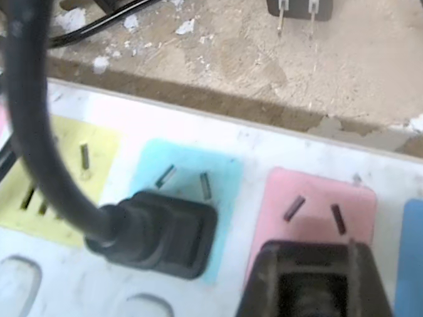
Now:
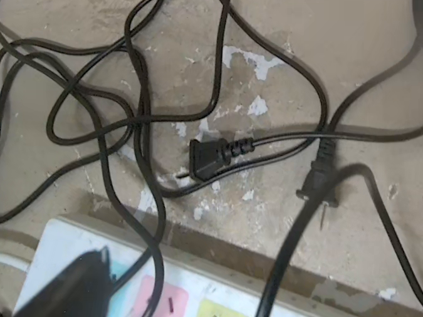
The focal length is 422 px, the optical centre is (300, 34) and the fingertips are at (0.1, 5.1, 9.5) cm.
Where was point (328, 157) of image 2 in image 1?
out of view
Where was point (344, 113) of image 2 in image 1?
out of view
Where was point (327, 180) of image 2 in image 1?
out of view
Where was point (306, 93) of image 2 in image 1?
out of view
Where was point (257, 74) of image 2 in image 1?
out of view
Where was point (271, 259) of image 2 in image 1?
[225, 96]
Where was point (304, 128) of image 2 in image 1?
out of view
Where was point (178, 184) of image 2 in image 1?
[66, 26]
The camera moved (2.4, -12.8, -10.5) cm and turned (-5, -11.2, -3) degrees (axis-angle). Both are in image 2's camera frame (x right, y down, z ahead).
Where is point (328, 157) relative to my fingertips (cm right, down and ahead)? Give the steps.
Same point in image 1: out of view, so can't triangulate
Depth by eye ≈ 28.5 cm
Right of the camera ≈ 1.9 cm
Down from the camera ≈ 7.7 cm
From the fingertips = (right, down, depth) - fingertips = (1.9, 7.7, 28.5) - (0.1, 5.1, 9.5) = (1.8, 2.6, 19.0) cm
Is that point where the fingertips would close? no
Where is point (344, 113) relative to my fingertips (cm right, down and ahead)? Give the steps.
Same point in image 1: out of view, so can't triangulate
Depth by eye ≈ 30.2 cm
Right of the camera ≈ 3.1 cm
Down from the camera ≈ 5.2 cm
From the fingertips = (right, down, depth) - fingertips = (3.1, 5.2, 30.2) - (0.1, 5.1, 9.5) = (3.0, 0.1, 20.7) cm
Is that point where the fingertips would close? no
